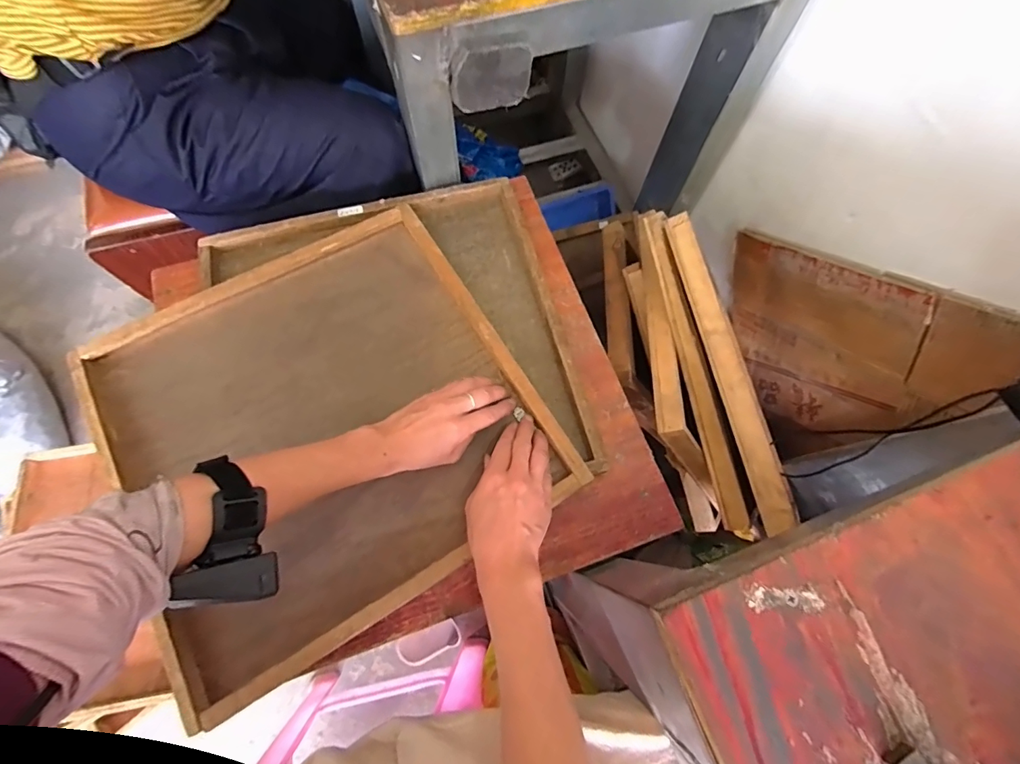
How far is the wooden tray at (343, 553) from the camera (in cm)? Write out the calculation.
Edge pixels: (167, 672), (565, 430)
True size: about 49.1 cm
Size in pixels = sqrt((565 - 167)^2 + (672 - 430)^2) = 466 px
Focal length: about 440 px
Depth = focal length * true size / size in pixels = 440 * 49.1 / 466 = 46.4 cm
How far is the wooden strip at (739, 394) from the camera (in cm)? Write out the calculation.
Edge pixels: (677, 213), (784, 532)
True size: about 38.0 cm
Size in pixels = sqrt((784 - 677)^2 + (532 - 213)^2) = 336 px
Depth = focal length * true size / size in pixels = 440 * 38.0 / 336 = 49.8 cm
